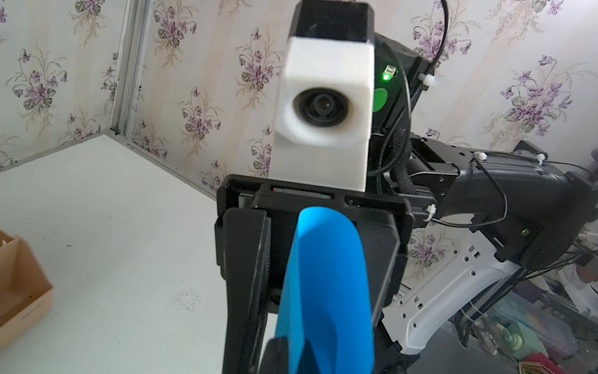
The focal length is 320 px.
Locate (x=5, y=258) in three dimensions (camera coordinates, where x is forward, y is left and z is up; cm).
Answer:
(41.8, 38.3, -8.7)

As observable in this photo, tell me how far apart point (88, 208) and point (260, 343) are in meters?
0.643

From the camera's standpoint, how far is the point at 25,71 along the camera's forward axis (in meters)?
0.601

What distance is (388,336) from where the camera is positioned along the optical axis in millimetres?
504

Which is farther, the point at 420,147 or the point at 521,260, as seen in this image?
the point at 521,260

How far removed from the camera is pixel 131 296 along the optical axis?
535mm

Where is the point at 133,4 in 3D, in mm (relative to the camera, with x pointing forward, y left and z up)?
(742, 396, 407)

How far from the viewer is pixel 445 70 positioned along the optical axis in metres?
0.663

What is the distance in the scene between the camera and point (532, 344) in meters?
0.832

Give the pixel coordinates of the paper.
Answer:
[330, 285]

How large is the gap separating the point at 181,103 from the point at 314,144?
31.81 inches

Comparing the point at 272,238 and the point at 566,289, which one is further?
the point at 566,289

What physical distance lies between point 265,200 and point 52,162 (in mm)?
727

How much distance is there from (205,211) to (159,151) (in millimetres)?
286

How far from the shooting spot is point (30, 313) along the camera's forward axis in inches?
16.82

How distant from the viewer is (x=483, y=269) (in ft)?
1.413

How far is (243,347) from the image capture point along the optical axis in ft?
0.370

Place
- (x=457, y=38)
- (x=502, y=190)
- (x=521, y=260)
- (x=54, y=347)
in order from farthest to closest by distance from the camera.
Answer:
(x=457, y=38)
(x=54, y=347)
(x=521, y=260)
(x=502, y=190)
